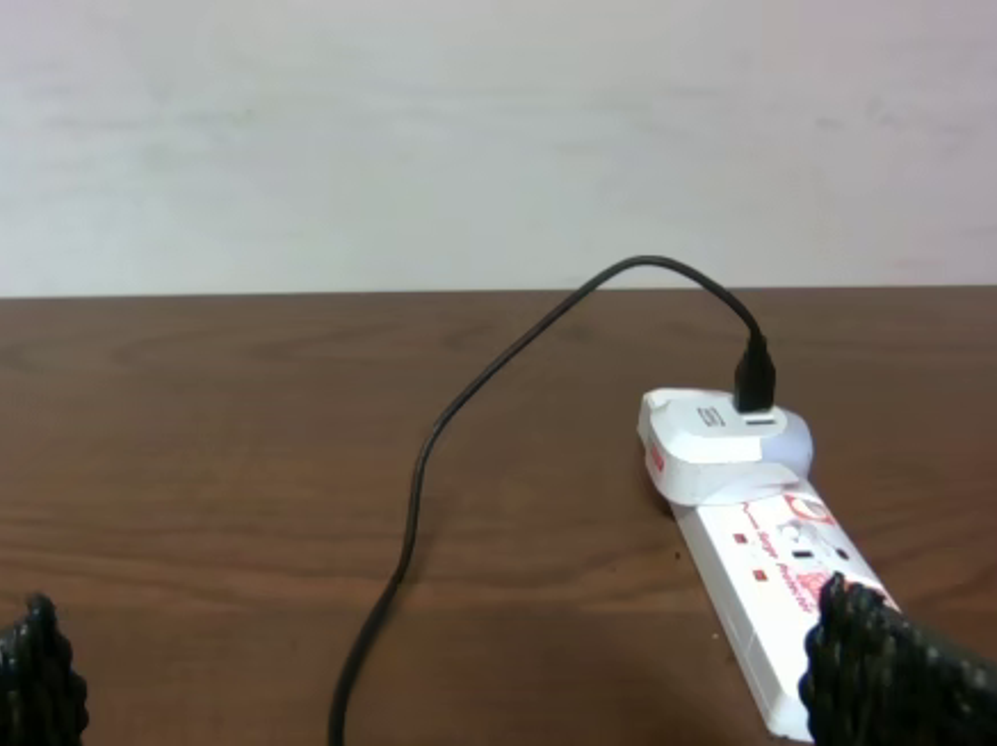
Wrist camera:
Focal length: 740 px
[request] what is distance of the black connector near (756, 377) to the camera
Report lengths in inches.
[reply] 13.1 inches.
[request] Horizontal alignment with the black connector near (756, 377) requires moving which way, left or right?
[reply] Right.
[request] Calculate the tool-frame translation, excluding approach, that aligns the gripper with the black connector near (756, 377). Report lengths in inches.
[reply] Right 5.8 inches, then down 2.2 inches.
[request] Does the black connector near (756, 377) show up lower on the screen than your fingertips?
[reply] No.
